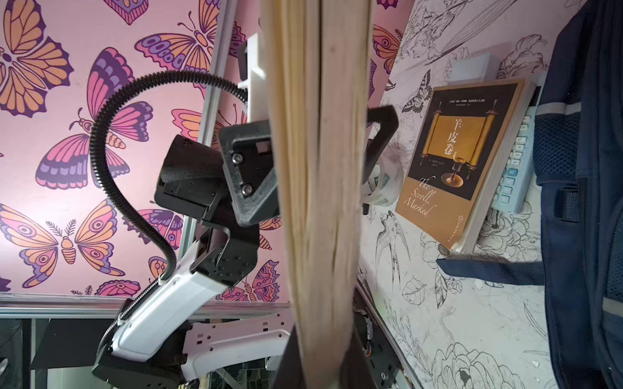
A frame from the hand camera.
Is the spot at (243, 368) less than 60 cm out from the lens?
No.
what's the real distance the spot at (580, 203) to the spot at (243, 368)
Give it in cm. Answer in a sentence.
The vector from the spot at (580, 203) to the spot at (243, 368) has a length of 95.5 cm.
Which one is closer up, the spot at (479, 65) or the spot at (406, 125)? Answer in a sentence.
Between the spot at (479, 65) and the spot at (406, 125), the lens is nearest to the spot at (479, 65).
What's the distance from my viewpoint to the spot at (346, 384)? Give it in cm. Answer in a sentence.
The distance between the lens and the spot at (346, 384) is 6.7 cm.
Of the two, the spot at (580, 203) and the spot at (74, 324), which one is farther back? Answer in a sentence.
Between the spot at (580, 203) and the spot at (74, 324), the object deeper in the scene is the spot at (74, 324).
